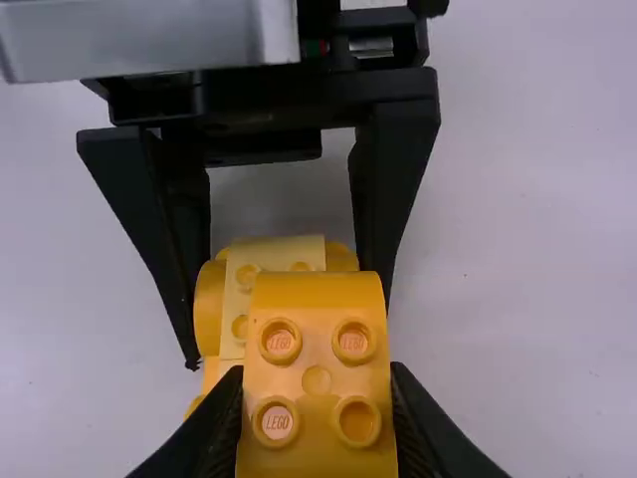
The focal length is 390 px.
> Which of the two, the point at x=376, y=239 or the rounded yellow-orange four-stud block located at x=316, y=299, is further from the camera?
point at x=376, y=239
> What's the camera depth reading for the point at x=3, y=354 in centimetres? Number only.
15.1
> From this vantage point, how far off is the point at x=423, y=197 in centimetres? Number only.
18.2
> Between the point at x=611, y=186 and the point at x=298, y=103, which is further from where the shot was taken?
point at x=611, y=186
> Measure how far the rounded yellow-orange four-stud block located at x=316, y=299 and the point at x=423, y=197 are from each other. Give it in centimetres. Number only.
11.0
